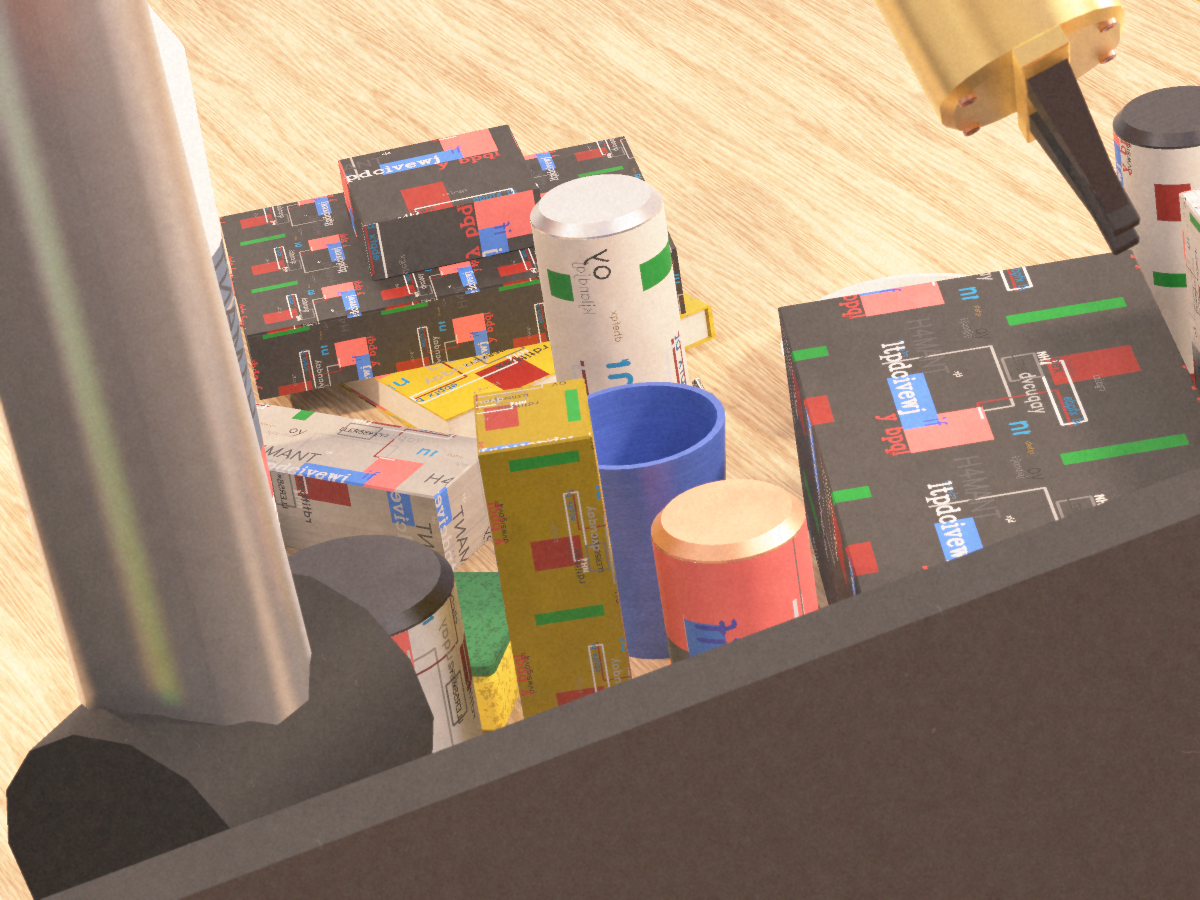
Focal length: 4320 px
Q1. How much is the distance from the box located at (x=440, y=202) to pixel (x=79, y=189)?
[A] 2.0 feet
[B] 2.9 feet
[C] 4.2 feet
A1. A

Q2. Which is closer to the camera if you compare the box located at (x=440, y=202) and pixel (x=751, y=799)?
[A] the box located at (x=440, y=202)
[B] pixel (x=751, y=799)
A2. B

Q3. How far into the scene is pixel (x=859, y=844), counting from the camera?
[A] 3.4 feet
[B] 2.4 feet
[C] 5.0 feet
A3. A

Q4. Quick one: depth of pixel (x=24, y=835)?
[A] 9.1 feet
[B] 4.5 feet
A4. B

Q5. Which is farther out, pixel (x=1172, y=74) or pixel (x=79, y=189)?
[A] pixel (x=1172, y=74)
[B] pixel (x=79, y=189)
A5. A

